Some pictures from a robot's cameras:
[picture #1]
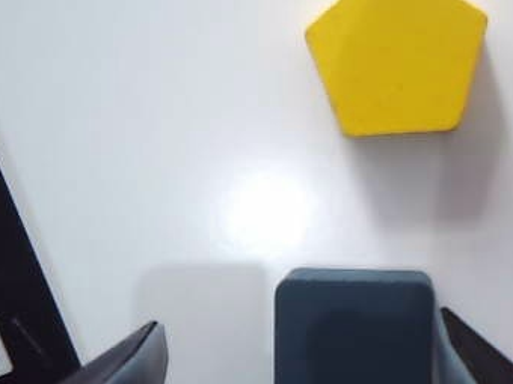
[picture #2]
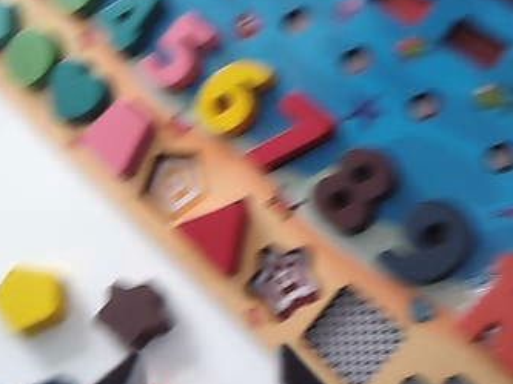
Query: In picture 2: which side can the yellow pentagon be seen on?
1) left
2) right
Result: 1
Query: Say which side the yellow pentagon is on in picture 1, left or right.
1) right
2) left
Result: 1
